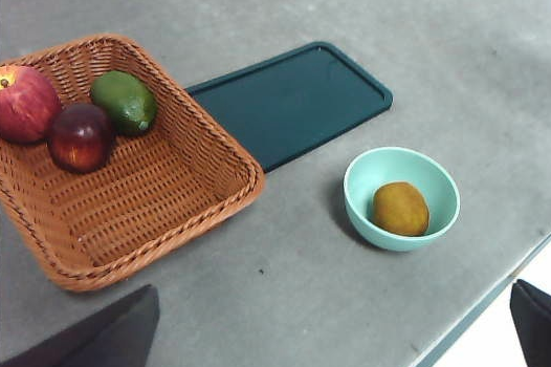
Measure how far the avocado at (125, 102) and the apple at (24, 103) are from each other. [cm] 8.7 centimeters
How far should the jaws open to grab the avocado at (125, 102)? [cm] 4.8 centimeters
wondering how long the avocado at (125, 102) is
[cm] 7.5 centimeters
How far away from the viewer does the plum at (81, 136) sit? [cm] 45.0 centimeters
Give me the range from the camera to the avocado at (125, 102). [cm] 49.1 centimeters
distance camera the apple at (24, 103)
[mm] 452 millimeters
